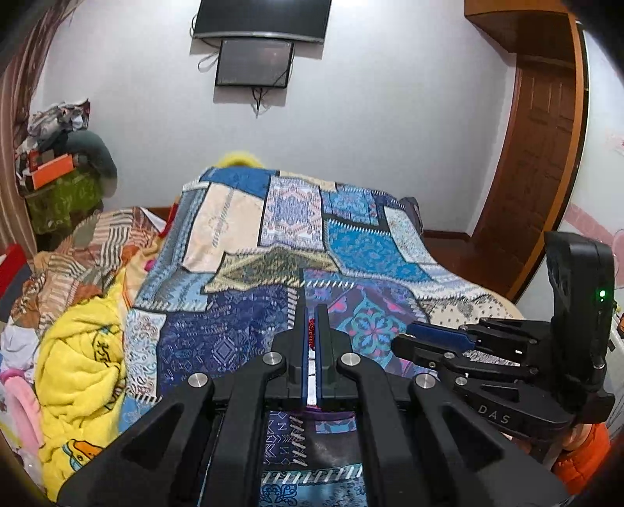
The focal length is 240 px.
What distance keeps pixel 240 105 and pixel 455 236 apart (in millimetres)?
2087

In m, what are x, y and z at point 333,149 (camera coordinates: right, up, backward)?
(0.125, 0.625, -1.381)

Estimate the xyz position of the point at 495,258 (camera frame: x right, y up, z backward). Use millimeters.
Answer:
(1571, -66, -1628)

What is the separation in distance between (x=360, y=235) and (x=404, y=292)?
12.22 inches

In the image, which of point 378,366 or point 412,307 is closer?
point 378,366

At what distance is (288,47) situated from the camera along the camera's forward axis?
0.914m

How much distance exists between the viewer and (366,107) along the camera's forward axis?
1.253 metres

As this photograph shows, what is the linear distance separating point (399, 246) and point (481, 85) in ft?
5.856

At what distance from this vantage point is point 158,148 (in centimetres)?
112.0

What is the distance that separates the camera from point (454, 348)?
0.135m

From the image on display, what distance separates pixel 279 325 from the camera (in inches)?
11.49

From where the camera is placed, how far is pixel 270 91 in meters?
1.104

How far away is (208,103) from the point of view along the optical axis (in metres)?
1.062

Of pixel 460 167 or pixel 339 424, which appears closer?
pixel 339 424

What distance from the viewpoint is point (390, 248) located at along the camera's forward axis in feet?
2.164

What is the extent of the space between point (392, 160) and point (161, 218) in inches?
55.62

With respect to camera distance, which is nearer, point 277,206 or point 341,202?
point 277,206

